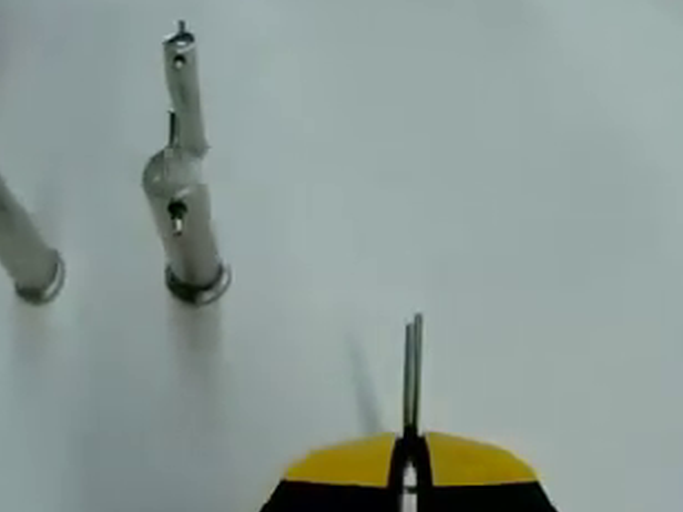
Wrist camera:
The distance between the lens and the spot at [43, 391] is 14.9cm.
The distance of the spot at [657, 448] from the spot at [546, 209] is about 13.8cm.
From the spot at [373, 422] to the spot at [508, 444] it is 5.5cm.
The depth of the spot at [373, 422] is 16.6cm.
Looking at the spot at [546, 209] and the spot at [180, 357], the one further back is the spot at [546, 209].
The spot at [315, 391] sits 16.9cm from the camera.
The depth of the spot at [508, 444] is 16.7cm.
